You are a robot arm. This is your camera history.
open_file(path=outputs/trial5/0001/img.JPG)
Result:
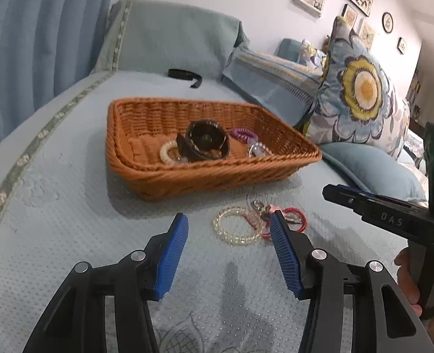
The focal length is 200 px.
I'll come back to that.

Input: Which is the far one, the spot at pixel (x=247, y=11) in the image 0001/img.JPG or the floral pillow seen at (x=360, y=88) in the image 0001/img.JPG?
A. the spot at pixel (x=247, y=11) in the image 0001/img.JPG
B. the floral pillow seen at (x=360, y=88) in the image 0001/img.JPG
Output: A
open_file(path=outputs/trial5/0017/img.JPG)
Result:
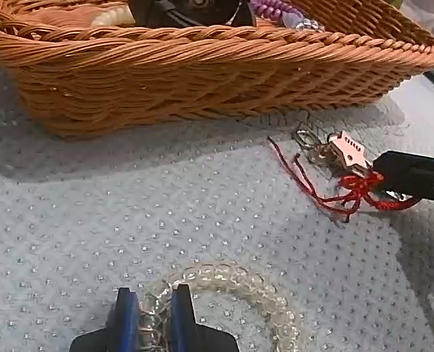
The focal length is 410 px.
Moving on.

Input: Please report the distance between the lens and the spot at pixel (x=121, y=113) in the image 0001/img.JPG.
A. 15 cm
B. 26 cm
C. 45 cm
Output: B
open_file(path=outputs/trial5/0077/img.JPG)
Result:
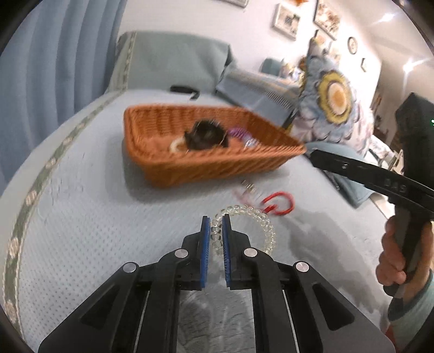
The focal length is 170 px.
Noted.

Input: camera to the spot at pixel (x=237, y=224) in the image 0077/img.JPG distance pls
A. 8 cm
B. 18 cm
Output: B
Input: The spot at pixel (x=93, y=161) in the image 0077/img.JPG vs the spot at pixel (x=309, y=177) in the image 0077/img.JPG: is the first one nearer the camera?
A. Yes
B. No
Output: A
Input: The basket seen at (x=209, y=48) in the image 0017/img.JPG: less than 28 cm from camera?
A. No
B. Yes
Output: B
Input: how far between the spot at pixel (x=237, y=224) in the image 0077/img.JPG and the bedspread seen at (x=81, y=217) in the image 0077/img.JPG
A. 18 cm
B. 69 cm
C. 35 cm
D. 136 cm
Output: A
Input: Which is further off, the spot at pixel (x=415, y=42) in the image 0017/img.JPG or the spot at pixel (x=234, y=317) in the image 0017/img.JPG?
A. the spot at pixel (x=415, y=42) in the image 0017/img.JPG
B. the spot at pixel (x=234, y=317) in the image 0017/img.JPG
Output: A
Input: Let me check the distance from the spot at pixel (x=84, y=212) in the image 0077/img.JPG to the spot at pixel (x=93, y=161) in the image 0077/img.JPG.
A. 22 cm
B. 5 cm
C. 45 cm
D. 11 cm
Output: D
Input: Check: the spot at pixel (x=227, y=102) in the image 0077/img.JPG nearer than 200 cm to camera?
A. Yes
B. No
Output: A
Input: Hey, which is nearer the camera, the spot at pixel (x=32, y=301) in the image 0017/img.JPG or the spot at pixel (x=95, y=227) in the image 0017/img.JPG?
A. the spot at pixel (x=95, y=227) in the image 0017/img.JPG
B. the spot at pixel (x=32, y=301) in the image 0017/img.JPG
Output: B
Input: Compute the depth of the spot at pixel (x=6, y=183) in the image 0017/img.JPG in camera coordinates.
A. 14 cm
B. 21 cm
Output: A
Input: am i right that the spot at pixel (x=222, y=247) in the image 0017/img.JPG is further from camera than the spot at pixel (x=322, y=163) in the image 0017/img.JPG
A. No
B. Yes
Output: A
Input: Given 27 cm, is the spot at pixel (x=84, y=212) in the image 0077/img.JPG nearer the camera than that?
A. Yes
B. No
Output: A
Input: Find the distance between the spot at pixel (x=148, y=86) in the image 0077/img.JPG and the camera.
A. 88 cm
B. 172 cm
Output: A
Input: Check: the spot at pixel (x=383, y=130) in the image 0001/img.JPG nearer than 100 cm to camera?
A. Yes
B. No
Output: A
